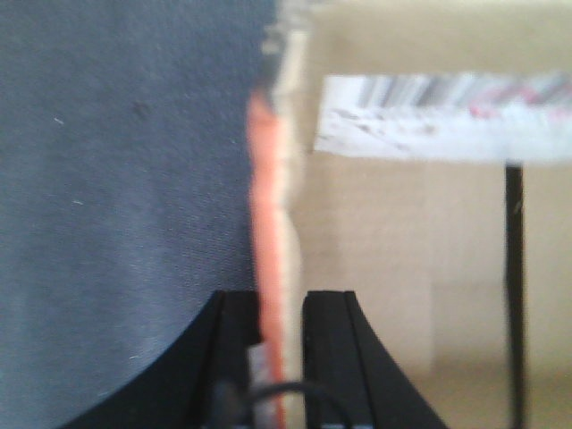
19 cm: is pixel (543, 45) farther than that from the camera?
no

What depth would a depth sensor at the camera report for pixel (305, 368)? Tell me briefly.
Pixel (305, 368) lies at roughly 8.4 cm from the camera.

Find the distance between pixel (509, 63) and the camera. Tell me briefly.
The image puts pixel (509, 63) at a depth of 9.9 cm.

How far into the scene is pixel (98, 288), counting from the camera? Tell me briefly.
Looking through the camera, pixel (98, 288) is about 23.4 cm away.

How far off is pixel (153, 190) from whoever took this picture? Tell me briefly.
The depth of pixel (153, 190) is 22.7 cm.

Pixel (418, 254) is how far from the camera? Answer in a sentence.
From where the picture was taken, pixel (418, 254) is about 21.4 cm away.

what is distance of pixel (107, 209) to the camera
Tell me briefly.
The z-distance from the camera to pixel (107, 209) is 23.2 cm.

